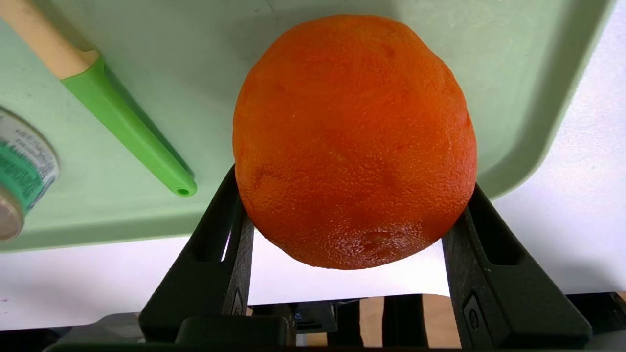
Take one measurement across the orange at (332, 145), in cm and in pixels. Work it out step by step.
Real span: about 6.4 cm
Edge pixels: (235, 170), (467, 112)
Span in pixels = sqrt((467 - 235)^2 + (170 - 112)^2) = 239 px
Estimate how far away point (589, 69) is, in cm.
12.8
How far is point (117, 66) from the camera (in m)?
0.127
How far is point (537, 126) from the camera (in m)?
0.142
